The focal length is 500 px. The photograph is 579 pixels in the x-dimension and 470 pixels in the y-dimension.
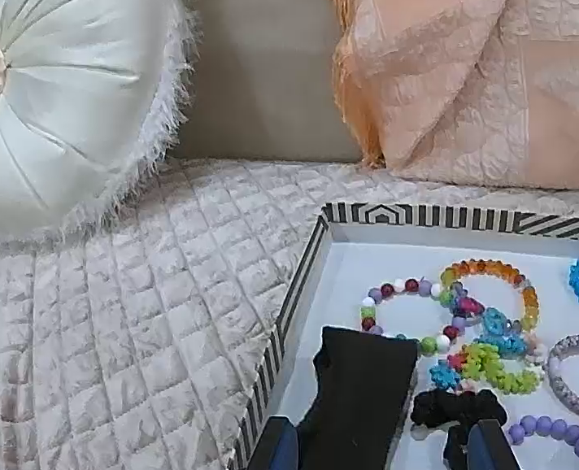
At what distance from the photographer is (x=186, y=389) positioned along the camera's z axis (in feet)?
1.026

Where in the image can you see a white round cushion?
[54,76]

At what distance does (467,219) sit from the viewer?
1.153 ft

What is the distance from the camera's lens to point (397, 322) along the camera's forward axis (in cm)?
31.9

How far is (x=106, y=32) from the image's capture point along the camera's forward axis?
1.379ft

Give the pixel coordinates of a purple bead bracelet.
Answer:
(574, 459)

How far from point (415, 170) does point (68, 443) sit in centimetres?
37.4

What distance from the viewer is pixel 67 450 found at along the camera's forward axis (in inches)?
11.30

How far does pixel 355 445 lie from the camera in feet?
0.723

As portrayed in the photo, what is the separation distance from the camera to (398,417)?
0.245m

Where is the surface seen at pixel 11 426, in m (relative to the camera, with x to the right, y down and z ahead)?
(-0.207, 0.125, 0.305)

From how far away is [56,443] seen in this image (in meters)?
0.292

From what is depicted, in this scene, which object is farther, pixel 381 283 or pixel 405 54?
pixel 405 54

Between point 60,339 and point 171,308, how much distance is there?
0.100 metres

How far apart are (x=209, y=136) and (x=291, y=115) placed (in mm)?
109

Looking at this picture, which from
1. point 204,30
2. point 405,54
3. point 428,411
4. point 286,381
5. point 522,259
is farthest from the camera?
point 204,30

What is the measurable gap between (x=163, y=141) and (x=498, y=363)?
0.342 metres

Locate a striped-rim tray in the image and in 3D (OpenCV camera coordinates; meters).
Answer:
[298, 312], at (0.005, 0.050, 0.320)

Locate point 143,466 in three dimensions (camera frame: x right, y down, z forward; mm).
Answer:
(-92, 133, 270)

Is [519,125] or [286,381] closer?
[286,381]

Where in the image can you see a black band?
(359,410)
